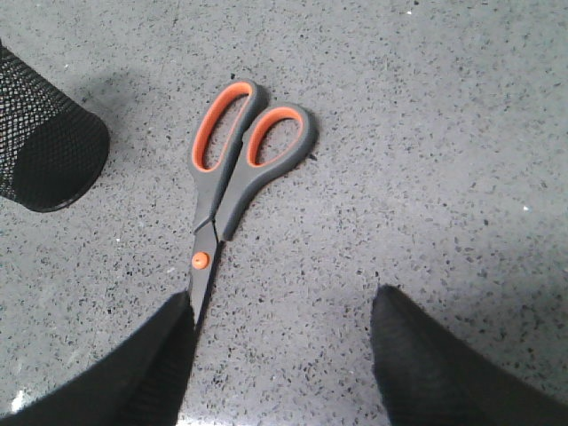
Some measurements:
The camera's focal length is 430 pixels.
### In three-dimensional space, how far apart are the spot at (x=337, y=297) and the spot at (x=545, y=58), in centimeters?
approximately 17.1 centimeters

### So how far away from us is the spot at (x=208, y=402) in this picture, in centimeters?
approximately 22.5 centimeters

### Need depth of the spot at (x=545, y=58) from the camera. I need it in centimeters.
approximately 23.7 centimeters

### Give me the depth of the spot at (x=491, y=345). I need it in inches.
approximately 7.7 inches

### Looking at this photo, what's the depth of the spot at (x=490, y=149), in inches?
approximately 8.9 inches

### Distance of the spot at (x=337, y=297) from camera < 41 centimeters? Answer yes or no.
yes

